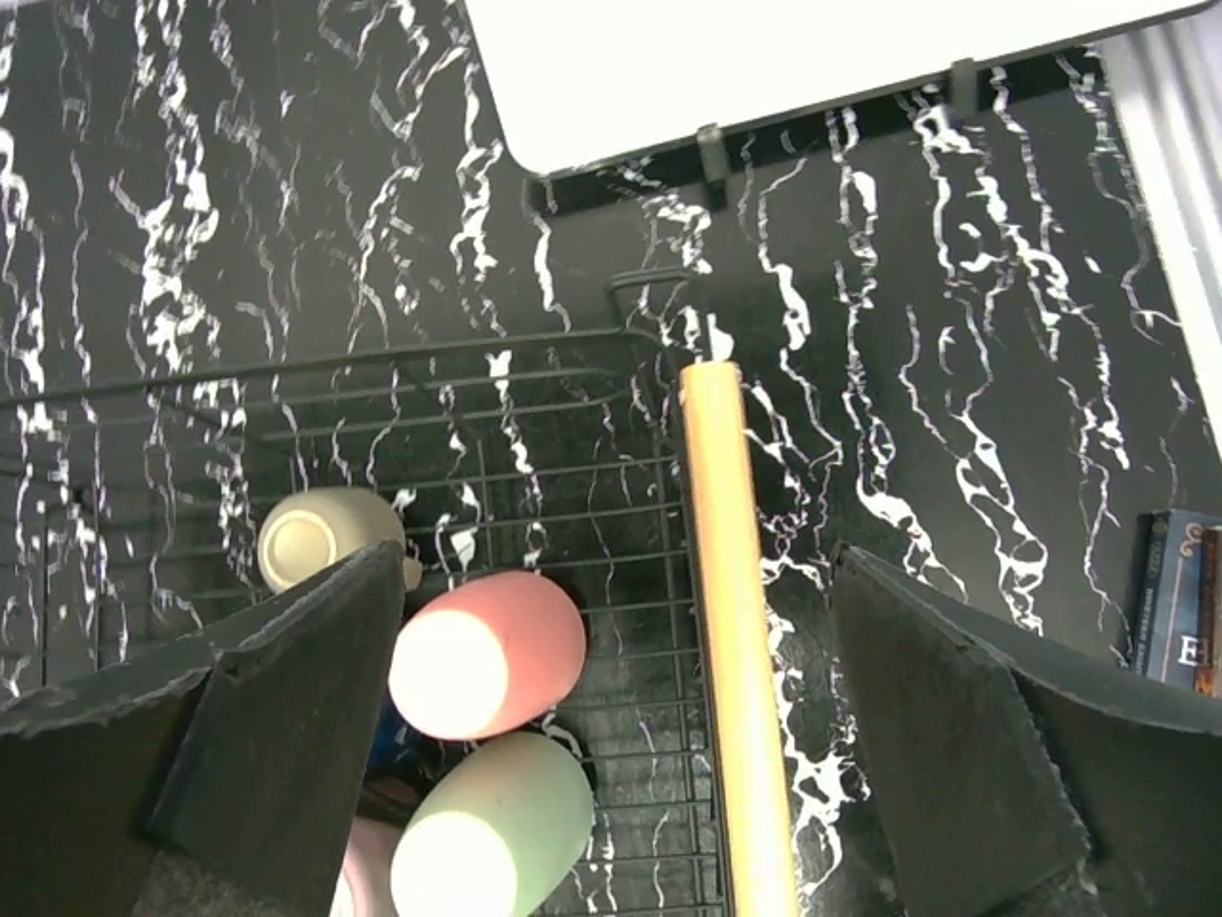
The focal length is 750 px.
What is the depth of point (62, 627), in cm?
47.2
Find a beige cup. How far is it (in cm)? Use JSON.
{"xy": [316, 526], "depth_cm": 37.4}
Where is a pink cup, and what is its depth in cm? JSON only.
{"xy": [489, 654], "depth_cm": 30.4}
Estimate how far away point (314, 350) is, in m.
0.474
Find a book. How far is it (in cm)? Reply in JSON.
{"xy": [1169, 640], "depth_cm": 37.6}
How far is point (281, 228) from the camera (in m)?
0.488
